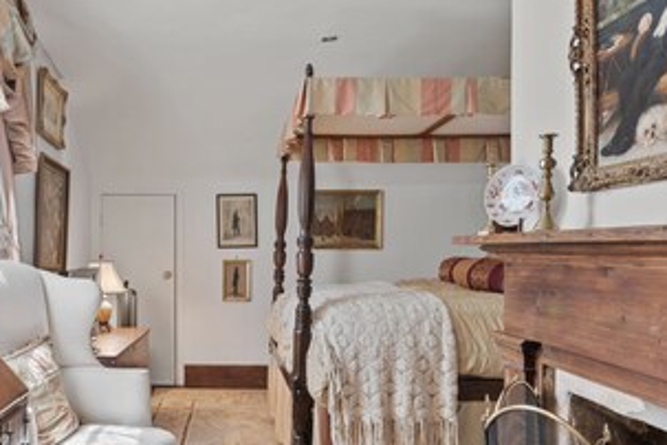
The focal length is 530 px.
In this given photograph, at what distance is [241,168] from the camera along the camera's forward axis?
465cm

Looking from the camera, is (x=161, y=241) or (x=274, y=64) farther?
(x=161, y=241)

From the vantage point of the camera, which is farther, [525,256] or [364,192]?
[364,192]

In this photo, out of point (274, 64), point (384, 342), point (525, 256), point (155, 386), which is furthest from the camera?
point (155, 386)

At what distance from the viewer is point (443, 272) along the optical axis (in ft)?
14.2

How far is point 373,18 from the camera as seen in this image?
11.0ft

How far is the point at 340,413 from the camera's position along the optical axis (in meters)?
2.57

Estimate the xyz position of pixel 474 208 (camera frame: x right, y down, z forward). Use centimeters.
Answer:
(116, -11, 513)

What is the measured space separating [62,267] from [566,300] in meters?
3.03

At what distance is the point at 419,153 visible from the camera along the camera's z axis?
4116 millimetres

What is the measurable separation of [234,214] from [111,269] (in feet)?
4.24

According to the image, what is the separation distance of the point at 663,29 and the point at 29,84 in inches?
111

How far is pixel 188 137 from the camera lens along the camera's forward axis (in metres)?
4.30

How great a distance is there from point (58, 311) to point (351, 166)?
3.13 meters

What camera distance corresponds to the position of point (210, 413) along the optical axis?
3.75 m

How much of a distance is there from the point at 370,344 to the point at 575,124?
4.31ft

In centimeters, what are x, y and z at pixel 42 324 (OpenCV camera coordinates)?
(-126, 44, 207)

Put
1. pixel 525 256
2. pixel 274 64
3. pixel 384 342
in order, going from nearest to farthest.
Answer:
pixel 525 256
pixel 384 342
pixel 274 64

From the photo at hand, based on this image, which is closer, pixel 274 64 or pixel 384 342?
pixel 384 342

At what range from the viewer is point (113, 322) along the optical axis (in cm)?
391

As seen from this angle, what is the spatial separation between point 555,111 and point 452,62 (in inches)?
83.4

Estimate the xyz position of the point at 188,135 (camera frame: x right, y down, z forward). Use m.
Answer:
(-1.24, -0.71, 4.28)

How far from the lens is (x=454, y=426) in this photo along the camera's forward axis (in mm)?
2638
